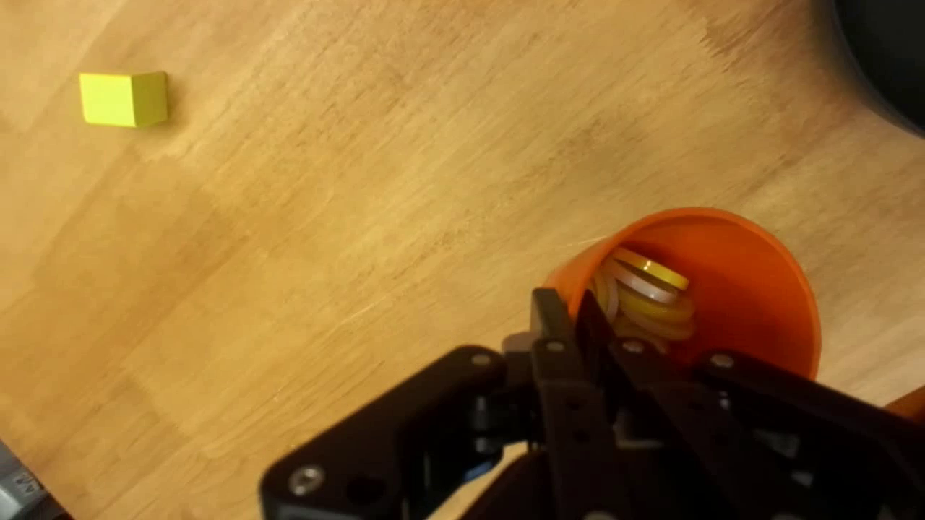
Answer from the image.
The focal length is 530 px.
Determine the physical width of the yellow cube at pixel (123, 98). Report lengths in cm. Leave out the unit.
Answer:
2.8
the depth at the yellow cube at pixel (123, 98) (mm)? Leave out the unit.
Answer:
304
